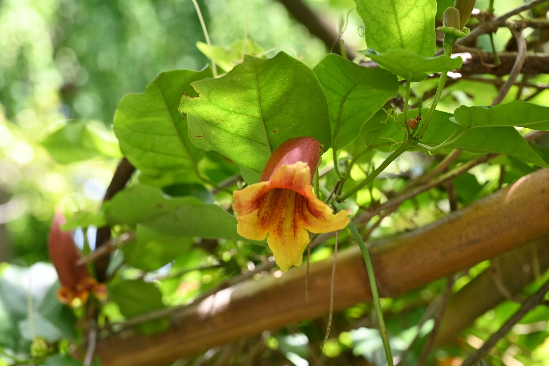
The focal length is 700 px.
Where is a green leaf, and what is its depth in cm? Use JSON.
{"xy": [257, 109], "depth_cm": 25.3}
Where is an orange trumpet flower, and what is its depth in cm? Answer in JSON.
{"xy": [286, 203], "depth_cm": 25.3}
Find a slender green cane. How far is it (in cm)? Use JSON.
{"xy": [372, 284], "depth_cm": 24.2}
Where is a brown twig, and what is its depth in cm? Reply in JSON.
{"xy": [331, 295], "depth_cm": 27.0}
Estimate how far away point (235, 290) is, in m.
0.388
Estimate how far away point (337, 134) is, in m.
0.281
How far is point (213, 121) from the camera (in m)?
0.256
